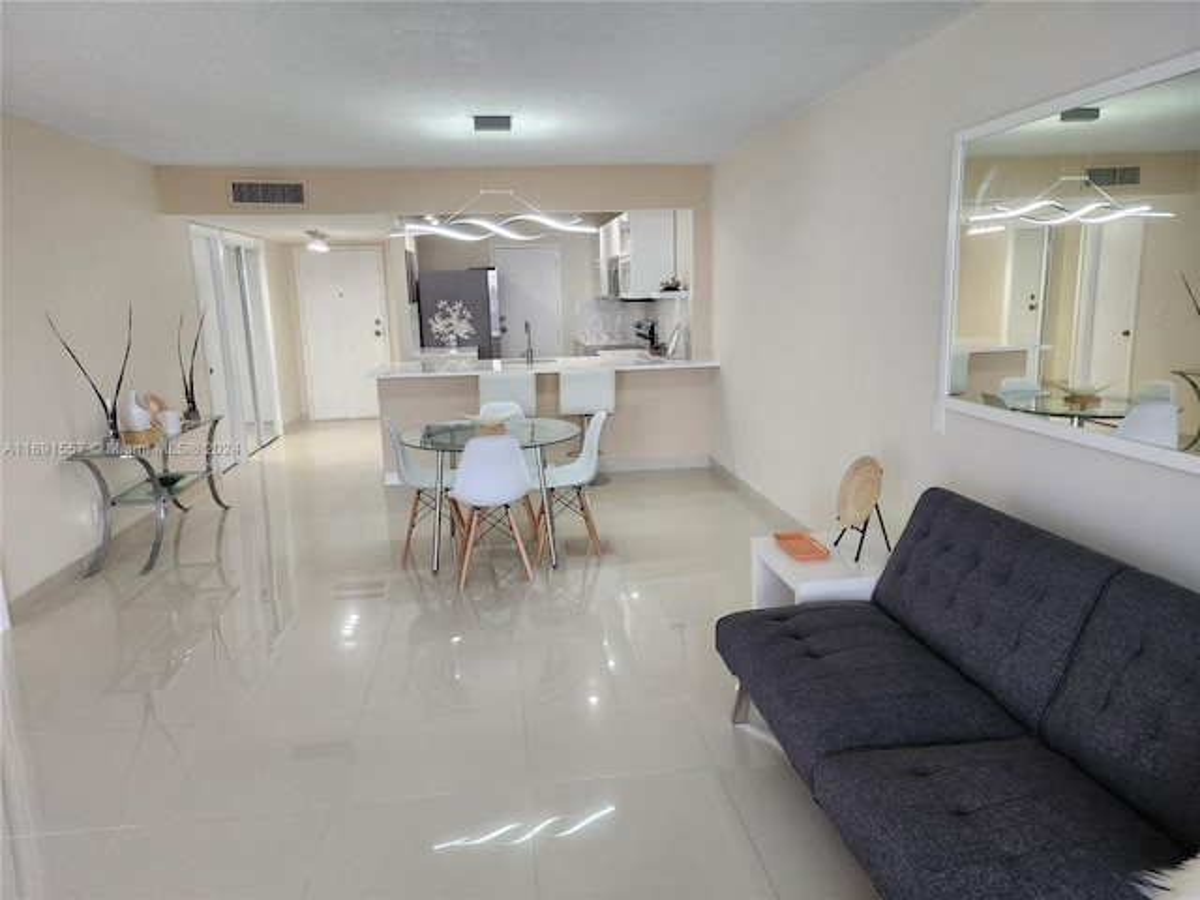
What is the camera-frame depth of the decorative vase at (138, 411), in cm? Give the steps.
Opposite edges: (136, 391), (137, 432)
Actual span parallel to the image plane ≈ 23.0 cm
Span in pixels = √((137 - 136)² + (432 - 391)²) = 41 px
Focal length ≈ 750 px
Depth = focal length · actual span / span in pixels = 750 · 23.0 / 41 = 420.7 cm
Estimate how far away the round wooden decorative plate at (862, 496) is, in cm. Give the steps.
Opposite edges: (867, 455), (851, 529)
Actual span parallel to the image plane ≈ 28.7 cm
Span in pixels = √((867 - 851)² + (529 - 455)²) = 76 px
Depth = focal length · actual span / span in pixels = 750 · 28.7 / 76 = 283.2 cm
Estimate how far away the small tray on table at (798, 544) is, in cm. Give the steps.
Opposite edges: (779, 547), (828, 548)
Actual span parallel to the image plane ≈ 18.9 cm
Span in pixels = √((828 - 779)² + (548 - 547)²) = 49 px
Depth = focal length · actual span / span in pixels = 750 · 18.9 / 49 = 289.3 cm
